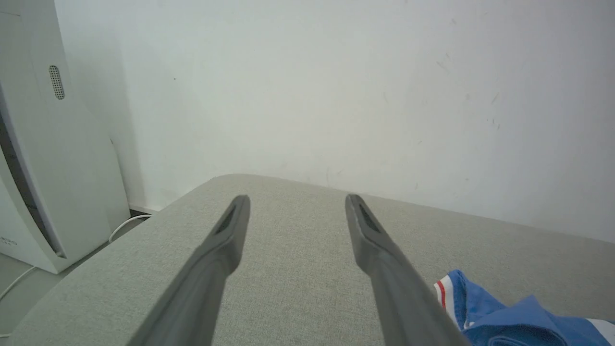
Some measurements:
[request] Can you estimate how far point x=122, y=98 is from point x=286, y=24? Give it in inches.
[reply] ~23.9 inches
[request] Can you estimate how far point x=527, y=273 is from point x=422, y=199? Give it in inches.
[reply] ~14.6 inches
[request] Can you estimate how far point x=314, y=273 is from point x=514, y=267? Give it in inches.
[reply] ~12.0 inches
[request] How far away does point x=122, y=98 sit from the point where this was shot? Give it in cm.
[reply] ~78.0 centimetres
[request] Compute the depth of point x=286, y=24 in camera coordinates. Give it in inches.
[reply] ~23.6 inches
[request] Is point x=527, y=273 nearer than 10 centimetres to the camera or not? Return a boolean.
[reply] False
